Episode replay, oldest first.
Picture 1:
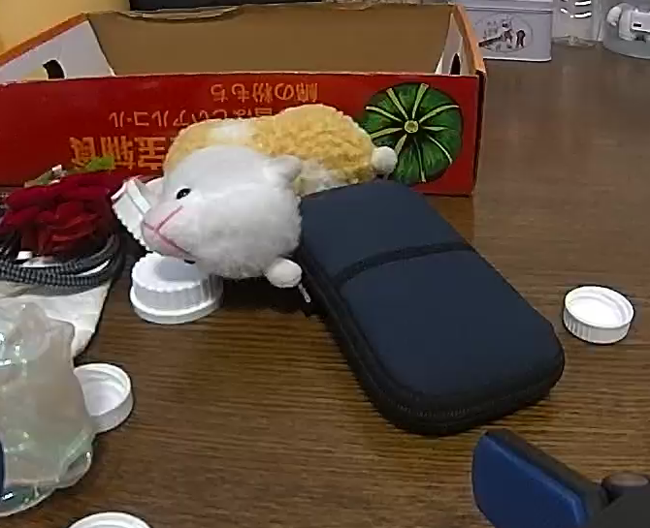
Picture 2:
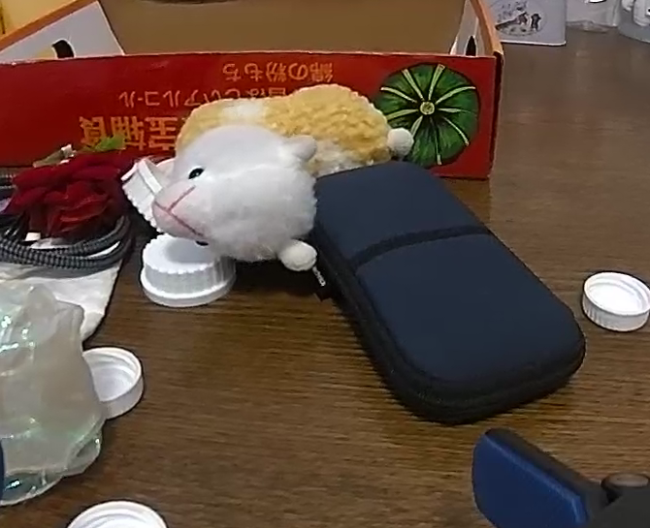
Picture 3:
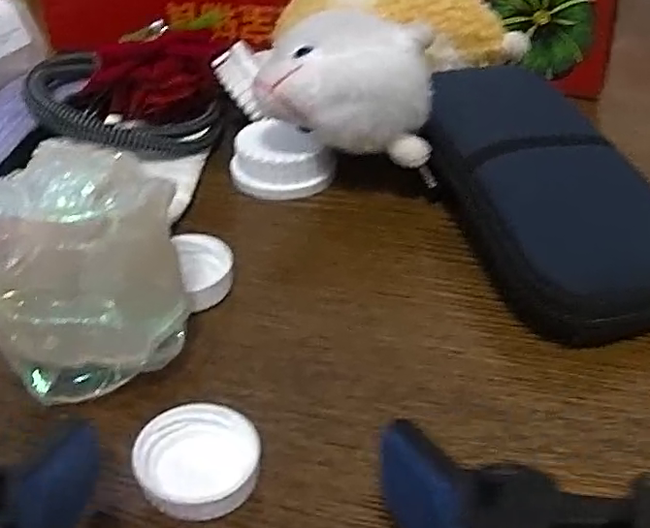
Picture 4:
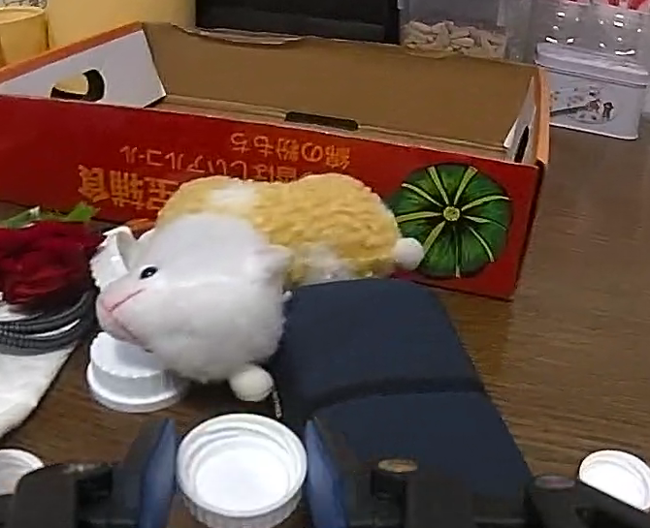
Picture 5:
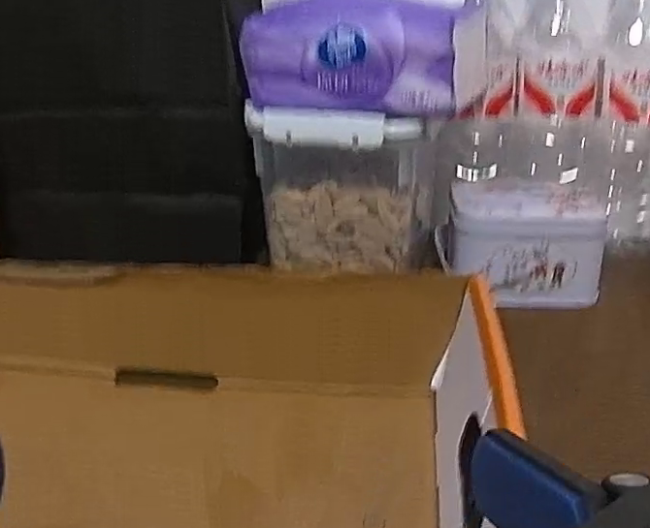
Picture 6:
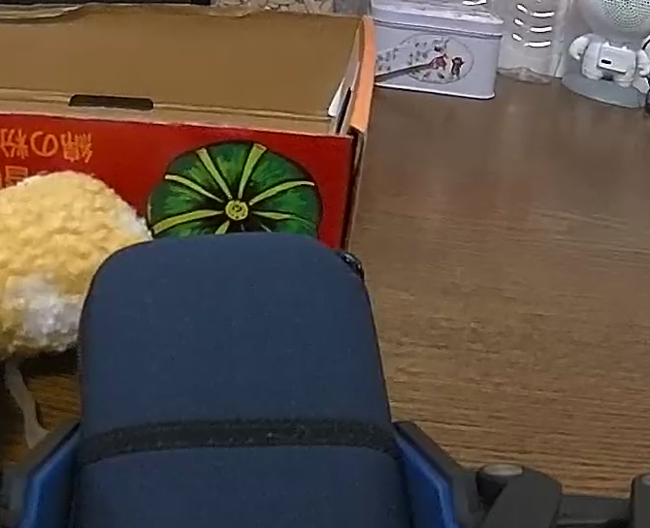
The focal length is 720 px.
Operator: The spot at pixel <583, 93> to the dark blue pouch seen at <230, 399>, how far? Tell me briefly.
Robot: Roughly 0.576 metres.
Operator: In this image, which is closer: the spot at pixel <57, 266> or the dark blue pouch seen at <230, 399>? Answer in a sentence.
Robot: The dark blue pouch seen at <230, 399> is closer.
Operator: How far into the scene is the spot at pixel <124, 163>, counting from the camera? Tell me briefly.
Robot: Estimated at 0.231 metres.
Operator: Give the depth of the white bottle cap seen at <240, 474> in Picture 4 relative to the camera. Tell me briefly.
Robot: 0.135 metres or so.
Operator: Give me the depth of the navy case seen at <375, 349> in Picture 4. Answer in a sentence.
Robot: I'd say 0.242 metres.
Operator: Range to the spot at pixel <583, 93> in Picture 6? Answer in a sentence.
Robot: It's 0.603 metres away.
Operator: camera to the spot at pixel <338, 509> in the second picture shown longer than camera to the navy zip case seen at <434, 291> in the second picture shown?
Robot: no
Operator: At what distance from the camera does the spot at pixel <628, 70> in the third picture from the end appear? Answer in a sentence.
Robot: That's 0.580 metres.
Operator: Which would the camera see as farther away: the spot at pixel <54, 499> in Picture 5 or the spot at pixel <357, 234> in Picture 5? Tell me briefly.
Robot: Farther: the spot at pixel <357, 234> in Picture 5
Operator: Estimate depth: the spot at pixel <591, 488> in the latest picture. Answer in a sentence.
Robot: The spot at pixel <591, 488> in the latest picture sits about 0.195 metres away.
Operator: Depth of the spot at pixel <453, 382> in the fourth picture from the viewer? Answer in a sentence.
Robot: Its depth is about 0.233 metres.
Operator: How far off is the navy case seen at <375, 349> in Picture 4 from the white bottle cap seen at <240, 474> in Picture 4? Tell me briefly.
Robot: Around 0.112 metres.
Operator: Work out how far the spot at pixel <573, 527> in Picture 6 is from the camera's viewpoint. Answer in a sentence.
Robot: The camera is 0.089 metres from the spot at pixel <573, 527> in Picture 6.
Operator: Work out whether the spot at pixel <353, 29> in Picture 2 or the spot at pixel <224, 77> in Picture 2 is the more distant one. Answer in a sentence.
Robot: The spot at pixel <353, 29> in Picture 2 is further.
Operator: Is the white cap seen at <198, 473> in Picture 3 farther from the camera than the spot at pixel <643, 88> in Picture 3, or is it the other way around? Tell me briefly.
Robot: The spot at pixel <643, 88> in Picture 3.
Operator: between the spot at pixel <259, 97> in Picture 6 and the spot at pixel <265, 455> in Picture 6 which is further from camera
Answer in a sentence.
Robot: The spot at pixel <259, 97> in Picture 6 is farther.
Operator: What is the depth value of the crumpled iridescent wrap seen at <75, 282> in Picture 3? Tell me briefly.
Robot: About 0.164 metres from the camera.
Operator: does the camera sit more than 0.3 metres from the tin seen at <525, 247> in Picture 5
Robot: yes
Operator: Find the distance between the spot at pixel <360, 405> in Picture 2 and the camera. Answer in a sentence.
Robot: It's roughly 0.240 metres from the lens.
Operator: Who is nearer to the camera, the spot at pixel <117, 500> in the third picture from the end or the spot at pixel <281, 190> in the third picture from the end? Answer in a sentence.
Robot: The spot at pixel <117, 500> in the third picture from the end is nearer.
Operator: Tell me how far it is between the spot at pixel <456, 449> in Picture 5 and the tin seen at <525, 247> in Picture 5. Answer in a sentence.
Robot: The distance is about 0.194 metres.
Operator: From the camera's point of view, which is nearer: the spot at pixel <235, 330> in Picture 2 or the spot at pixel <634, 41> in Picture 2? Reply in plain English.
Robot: The spot at pixel <235, 330> in Picture 2, by the look of it.
